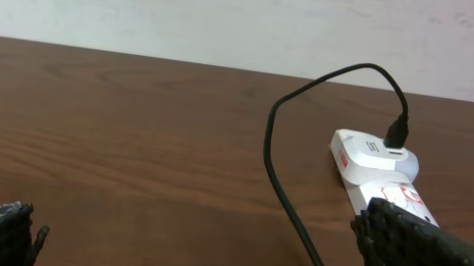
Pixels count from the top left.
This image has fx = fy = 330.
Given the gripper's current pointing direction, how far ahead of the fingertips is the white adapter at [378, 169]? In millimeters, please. 195
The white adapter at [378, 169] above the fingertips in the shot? yes
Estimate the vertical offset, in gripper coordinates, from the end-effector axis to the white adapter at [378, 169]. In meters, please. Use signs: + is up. -0.110
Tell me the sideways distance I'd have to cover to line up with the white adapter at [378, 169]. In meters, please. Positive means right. 0.182
